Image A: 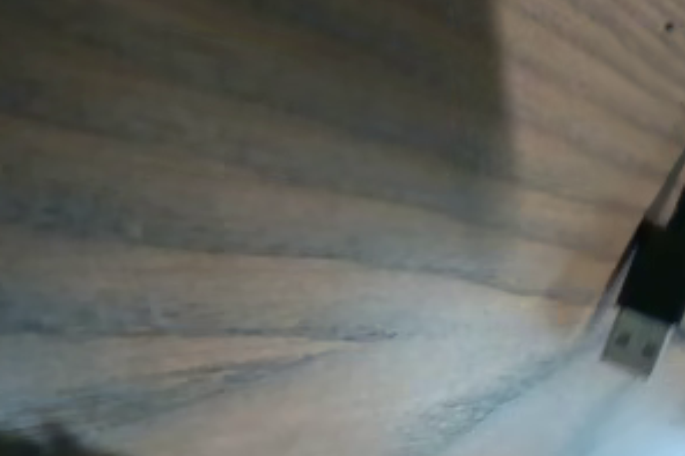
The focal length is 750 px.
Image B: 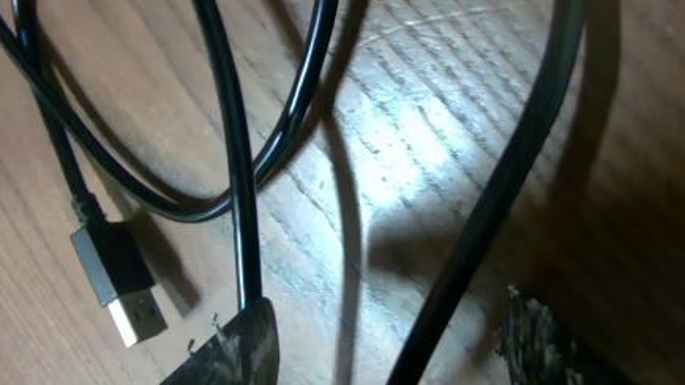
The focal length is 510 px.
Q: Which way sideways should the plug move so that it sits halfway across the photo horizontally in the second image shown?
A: right
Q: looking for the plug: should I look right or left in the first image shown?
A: right
